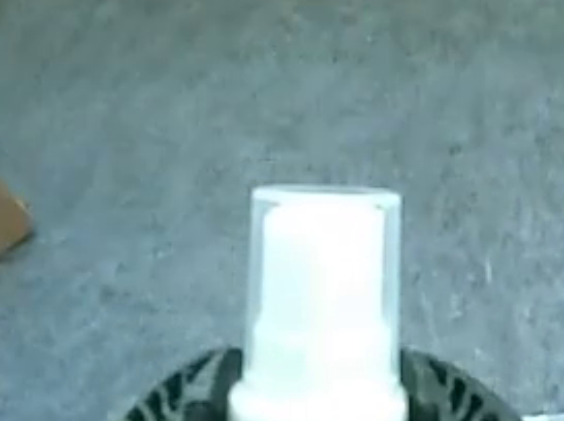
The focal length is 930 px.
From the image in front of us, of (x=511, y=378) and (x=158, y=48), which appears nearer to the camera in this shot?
(x=511, y=378)

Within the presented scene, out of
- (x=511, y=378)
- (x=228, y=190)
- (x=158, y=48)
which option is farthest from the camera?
(x=158, y=48)

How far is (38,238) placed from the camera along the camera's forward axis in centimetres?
36.6

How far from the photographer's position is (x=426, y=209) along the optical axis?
330mm

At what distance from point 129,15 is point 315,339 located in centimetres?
32.1

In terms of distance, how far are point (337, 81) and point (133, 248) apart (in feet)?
0.334

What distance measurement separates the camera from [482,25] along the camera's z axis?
362mm

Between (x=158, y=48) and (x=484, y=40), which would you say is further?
(x=158, y=48)

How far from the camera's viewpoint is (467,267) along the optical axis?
316 mm

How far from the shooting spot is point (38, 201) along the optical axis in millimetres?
374

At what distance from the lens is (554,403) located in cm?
28.8

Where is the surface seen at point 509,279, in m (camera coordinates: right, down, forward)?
(0.077, 0.024, 0.310)

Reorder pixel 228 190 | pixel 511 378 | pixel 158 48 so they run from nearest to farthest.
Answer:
pixel 511 378, pixel 228 190, pixel 158 48

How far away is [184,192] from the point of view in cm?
35.9

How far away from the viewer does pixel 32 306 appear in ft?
1.156

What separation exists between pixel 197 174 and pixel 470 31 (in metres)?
0.121

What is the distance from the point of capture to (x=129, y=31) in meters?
0.405

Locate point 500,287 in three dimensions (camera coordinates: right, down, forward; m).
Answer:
(0.074, 0.026, 0.310)

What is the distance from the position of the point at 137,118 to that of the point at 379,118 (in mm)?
99

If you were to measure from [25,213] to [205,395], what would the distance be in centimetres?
25.9

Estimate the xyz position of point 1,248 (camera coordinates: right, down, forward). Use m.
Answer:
(-0.105, 0.014, 0.362)

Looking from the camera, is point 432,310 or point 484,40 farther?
point 484,40

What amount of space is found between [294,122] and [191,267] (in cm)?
6.9
